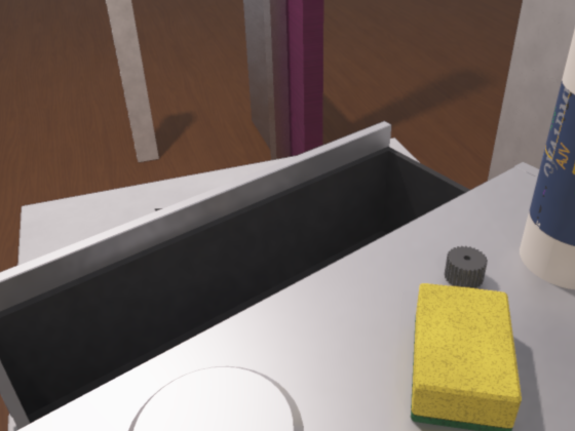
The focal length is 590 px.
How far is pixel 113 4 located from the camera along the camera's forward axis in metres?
2.020

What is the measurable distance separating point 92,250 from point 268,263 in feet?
0.685

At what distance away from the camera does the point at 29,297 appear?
0.524 metres

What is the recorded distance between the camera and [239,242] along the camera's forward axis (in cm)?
63.9

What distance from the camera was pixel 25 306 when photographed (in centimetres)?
51.8

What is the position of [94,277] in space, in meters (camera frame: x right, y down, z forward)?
(-0.174, 0.056, 0.546)

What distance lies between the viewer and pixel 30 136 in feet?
8.441

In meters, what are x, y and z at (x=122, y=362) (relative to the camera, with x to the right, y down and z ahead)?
(-0.168, 0.150, 0.616)

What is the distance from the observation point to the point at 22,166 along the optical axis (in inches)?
93.28

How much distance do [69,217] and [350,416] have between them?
0.625 m

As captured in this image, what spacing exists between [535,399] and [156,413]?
0.253m

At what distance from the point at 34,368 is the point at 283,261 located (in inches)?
11.08

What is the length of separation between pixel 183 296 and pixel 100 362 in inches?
4.01

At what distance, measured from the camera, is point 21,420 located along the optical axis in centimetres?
42.4

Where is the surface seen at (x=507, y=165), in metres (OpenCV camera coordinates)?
(0.418, -0.094, 1.111)

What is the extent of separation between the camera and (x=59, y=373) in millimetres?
572

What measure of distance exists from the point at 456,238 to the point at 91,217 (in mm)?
558

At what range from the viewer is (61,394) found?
586mm
